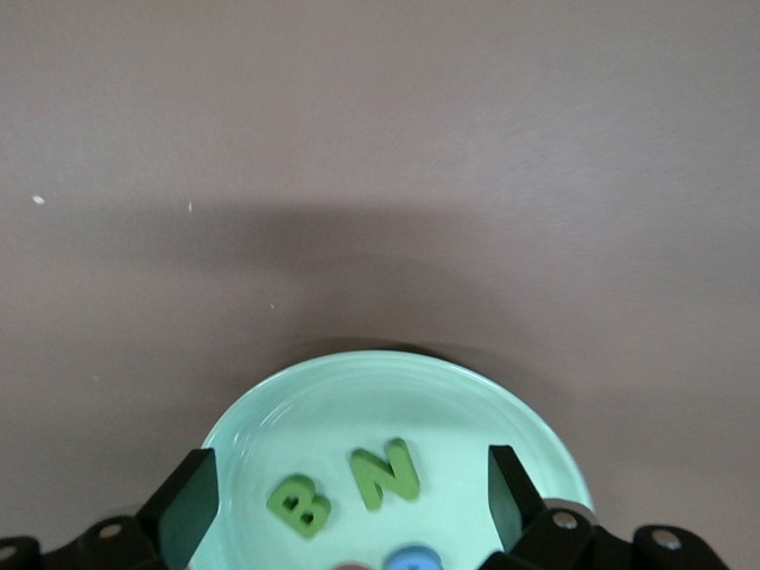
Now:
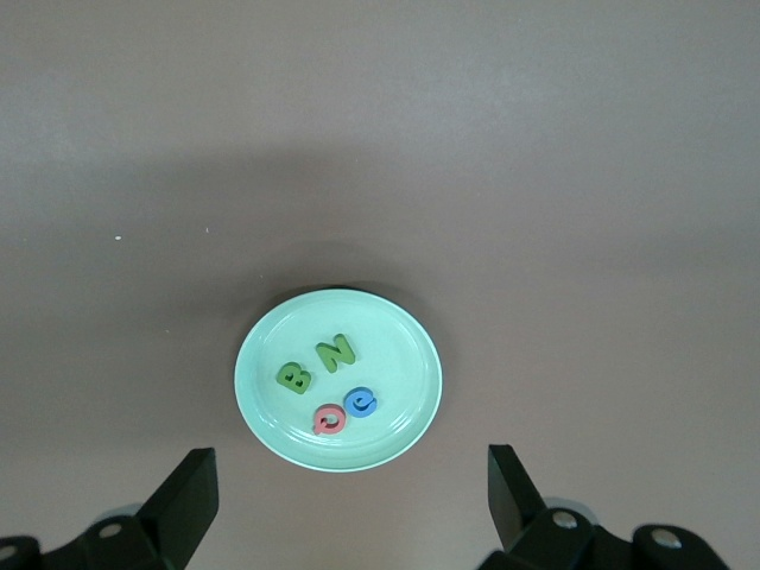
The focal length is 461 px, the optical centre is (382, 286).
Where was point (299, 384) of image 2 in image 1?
[308, 519]
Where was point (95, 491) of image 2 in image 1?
out of view
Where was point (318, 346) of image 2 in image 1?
[355, 454]
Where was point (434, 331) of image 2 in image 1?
[578, 465]
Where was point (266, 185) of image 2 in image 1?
[311, 140]
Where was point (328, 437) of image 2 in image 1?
out of view
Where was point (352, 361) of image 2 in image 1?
[412, 494]
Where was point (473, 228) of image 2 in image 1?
[696, 276]
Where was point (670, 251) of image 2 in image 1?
out of view
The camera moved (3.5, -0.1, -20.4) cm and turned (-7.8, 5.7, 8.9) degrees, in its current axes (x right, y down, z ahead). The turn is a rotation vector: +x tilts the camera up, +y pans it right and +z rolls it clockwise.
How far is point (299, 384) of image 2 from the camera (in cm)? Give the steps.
In image 1: (308, 519)
Lens distortion: small
With the camera's turn undone = (308, 519) rotated by (7.8, -5.7, -8.9) degrees = (297, 460)
Disparity in y = 460 - 384 = 76 px
Pixels from centre = 460 - 286 = 174 px
Depth = (focal length * move down - pixels from centre * move ahead) / disparity = (461 * (-0.1) - 174 * (-20.4)) / 76 = (-46.1 - (-3549.6)) / 76 = 3503.5 / 76 = 46.1 cm
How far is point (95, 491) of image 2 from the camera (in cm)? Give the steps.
In image 1: out of view, so can't triangulate
Depth by eye: about 50.2 cm
